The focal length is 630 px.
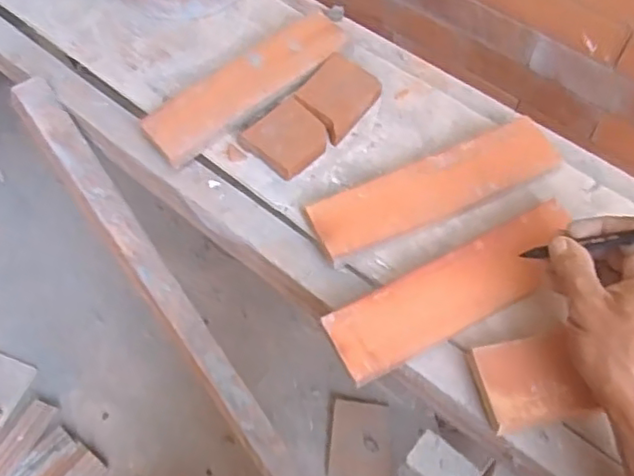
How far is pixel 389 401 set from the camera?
4.792ft

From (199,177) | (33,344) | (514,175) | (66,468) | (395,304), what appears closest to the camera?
(395,304)

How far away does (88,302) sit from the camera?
1.530 m

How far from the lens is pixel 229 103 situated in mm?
597

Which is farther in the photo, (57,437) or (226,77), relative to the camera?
(57,437)

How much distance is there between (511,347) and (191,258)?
43.84 inches

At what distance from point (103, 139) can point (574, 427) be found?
511 mm

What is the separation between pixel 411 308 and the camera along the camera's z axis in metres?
0.485

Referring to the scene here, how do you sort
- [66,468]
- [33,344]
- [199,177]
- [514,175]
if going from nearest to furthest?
[514,175], [199,177], [66,468], [33,344]

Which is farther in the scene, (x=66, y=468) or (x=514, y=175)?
(x=66, y=468)

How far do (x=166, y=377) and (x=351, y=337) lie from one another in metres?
1.058

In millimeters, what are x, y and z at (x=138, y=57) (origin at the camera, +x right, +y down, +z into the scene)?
(-184, -187, 648)

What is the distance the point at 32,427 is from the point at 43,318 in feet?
0.916

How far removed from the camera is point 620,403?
0.380m

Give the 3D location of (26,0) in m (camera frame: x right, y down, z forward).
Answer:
(-0.324, -0.265, 0.699)

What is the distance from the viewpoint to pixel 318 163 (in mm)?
583

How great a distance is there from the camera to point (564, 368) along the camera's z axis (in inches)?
17.56

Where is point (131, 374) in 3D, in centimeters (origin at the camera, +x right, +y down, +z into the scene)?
(-43.0, 31.6, 145.1)

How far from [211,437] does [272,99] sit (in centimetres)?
102.5

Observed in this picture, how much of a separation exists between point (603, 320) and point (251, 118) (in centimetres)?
36.0

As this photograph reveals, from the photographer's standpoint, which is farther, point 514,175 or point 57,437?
point 57,437

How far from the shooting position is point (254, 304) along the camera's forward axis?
153.8 cm

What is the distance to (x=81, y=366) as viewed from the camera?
1457mm
